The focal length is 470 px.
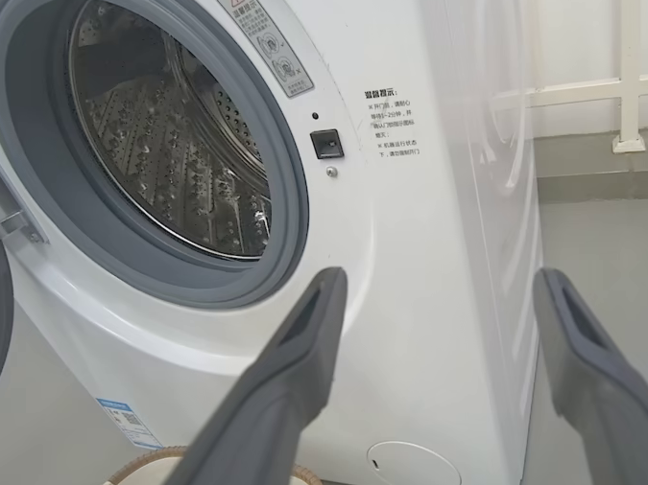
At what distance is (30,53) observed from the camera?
0.441 m

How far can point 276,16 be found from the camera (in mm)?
296

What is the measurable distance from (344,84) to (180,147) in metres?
0.438

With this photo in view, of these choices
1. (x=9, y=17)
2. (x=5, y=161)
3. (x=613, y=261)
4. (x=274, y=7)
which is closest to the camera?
(x=274, y=7)

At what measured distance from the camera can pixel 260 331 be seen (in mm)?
498

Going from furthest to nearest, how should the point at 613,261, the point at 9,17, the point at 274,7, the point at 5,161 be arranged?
the point at 613,261
the point at 5,161
the point at 9,17
the point at 274,7

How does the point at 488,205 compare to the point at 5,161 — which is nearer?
the point at 488,205

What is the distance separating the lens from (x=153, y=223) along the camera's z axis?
57.4 centimetres

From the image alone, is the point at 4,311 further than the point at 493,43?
Yes

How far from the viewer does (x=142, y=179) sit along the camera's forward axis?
0.599m

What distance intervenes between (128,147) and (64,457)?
521 millimetres

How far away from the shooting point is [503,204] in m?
0.384

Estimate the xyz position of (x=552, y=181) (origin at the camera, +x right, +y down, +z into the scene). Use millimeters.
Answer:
(503, -134, 975)

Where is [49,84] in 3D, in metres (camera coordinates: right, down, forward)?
(-0.255, -0.150, 0.483)

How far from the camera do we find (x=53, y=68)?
477mm

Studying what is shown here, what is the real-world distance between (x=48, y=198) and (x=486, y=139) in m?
0.424

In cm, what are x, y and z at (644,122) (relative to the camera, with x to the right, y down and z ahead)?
(77.1, -29.1, 100.3)

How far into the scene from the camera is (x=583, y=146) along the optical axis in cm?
103.0

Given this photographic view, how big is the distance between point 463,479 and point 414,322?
21.1 centimetres

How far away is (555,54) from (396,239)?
84.9 centimetres

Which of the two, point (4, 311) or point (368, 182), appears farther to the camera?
point (4, 311)

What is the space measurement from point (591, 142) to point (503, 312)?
86.2 centimetres

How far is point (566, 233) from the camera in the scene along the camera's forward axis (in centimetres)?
89.7
